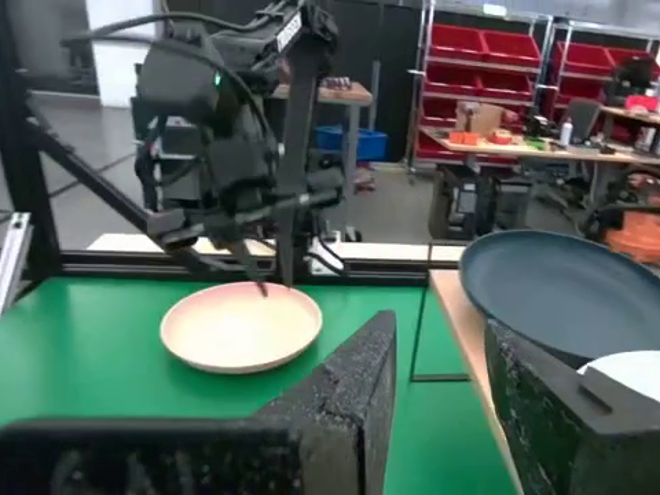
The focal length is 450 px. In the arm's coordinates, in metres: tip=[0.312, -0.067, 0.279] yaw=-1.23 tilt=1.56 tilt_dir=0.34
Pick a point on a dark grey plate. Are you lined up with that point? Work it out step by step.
Dark grey plate: at (575, 294)
Spot straight below the gripper: below the image
Gap right in the image: about 0.168 m
Gap up in the image: about 0.269 m
Image right, in the arm's axes = (cos(yaw), sin(yaw)) = (cos(-1.23), sin(-1.23)) = (0.334, -0.942)
Image up, in the arm's axes = (-sin(yaw), cos(yaw)) = (0.942, 0.334)
Move = gap right * image right + gap up * image up = 0.168 * (0.334, -0.942) + 0.269 * (0.942, 0.334) = (0.310, -0.068) m
New position = tip + move = (0.312, -0.067) + (0.310, -0.068) = (0.622, -0.135) m
Distance to move = sqrt(0.310^2 + (-0.068)^2) = 0.317 m
Lined up (within 0.02 m)? 0.317 >= 0.02, so no
